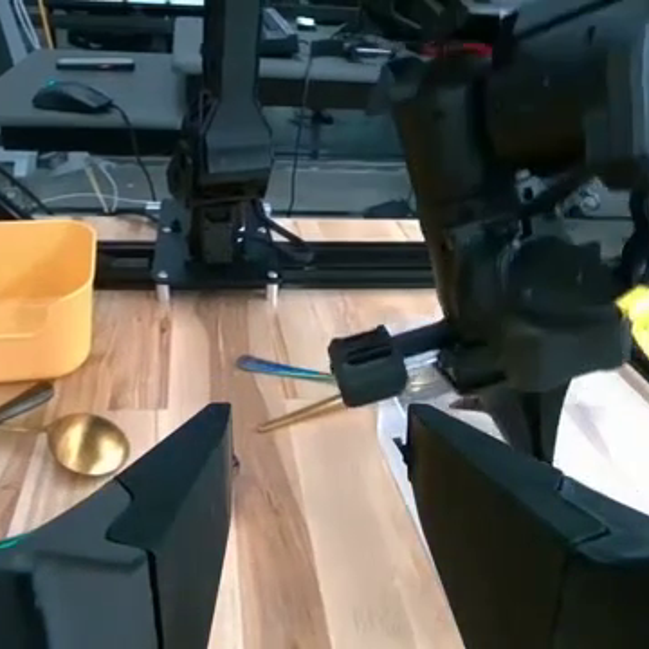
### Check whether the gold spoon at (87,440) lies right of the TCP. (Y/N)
N

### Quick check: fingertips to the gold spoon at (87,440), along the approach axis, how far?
9.5 inches

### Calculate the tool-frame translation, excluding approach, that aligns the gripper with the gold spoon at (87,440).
left 5.3 inches, down 6.1 inches

